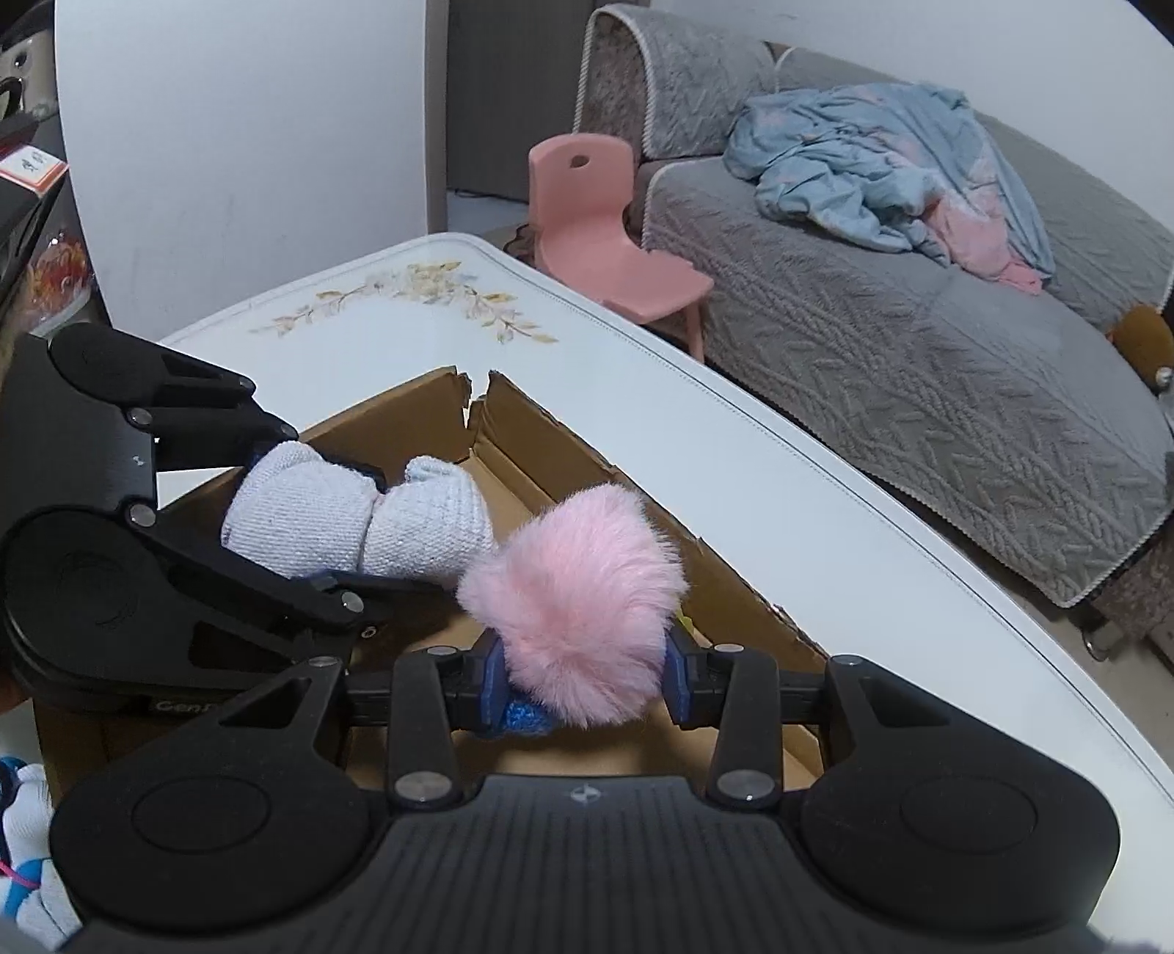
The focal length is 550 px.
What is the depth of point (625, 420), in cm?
29.4
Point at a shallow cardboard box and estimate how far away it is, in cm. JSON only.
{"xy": [519, 455], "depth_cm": 24.2}
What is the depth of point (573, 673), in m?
0.121
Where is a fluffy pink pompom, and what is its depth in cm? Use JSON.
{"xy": [580, 594], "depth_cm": 12.6}
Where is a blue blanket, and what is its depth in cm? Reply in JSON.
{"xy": [866, 160], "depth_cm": 77.5}
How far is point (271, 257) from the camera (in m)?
1.016
